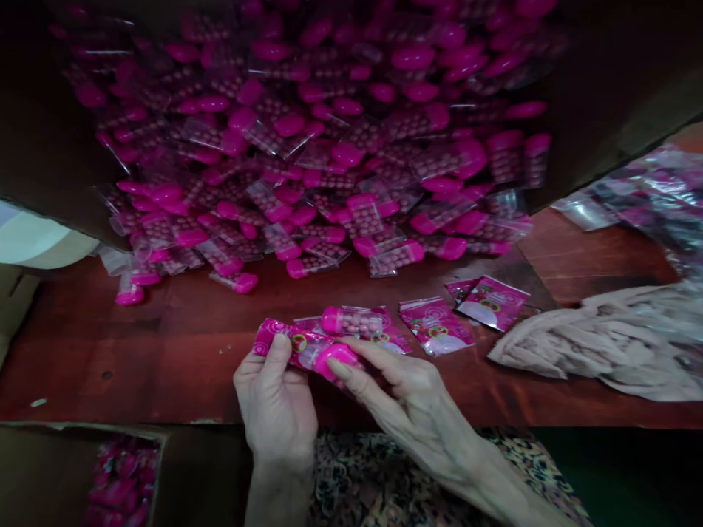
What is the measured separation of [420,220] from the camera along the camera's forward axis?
1.126ft

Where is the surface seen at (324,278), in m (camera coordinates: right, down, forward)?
(-0.038, 0.028, 0.325)

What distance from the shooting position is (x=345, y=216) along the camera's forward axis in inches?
12.51

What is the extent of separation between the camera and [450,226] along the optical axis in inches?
13.56

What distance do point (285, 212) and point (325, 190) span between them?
0.098m

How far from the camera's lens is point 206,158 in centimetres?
25.1

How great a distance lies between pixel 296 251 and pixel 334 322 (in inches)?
5.22

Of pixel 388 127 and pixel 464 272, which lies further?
pixel 464 272

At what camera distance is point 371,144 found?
29.5 cm

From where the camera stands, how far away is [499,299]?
12.74 inches

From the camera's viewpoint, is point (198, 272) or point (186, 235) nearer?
point (186, 235)

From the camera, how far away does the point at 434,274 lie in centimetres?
34.2

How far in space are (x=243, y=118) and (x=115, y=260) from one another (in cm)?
35.3

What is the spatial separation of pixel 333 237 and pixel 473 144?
0.642 feet

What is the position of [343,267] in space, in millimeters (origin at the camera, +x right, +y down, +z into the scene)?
(-12, 8, 331)

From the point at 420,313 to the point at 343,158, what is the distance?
266mm

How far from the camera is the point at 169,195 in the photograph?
22.9cm

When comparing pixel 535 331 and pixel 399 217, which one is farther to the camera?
pixel 399 217

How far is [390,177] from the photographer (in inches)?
12.25

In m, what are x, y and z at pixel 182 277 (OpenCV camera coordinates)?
(-0.259, 0.031, 0.311)

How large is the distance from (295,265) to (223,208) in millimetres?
136
